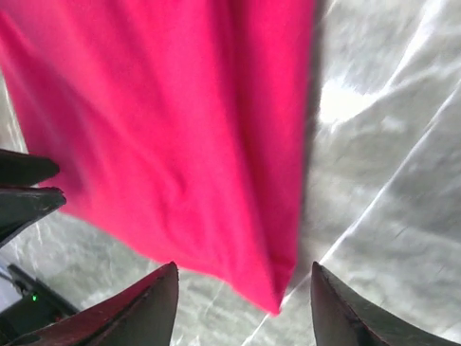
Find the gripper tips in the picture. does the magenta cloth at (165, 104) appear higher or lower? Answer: higher
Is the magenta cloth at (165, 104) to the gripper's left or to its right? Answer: left
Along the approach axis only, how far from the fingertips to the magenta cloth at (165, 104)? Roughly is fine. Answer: about 3in
